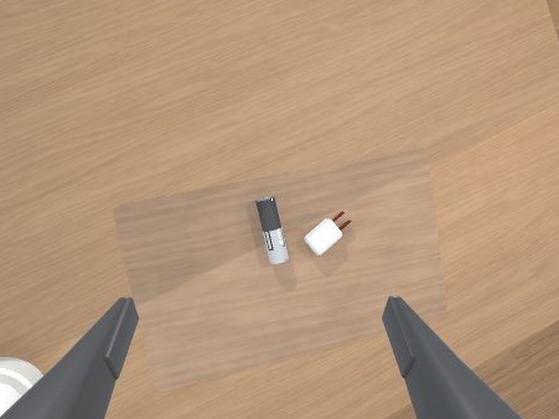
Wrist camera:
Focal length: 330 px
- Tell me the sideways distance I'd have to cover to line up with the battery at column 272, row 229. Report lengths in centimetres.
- 1.1 centimeters right.
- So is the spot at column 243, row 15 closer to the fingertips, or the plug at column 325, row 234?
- The plug at column 325, row 234.
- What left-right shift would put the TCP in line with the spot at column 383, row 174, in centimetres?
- 14.2 centimeters right.
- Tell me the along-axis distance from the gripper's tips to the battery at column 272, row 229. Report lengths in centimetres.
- 19.1 centimeters.
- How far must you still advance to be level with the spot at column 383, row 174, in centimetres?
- 25.3 centimeters.
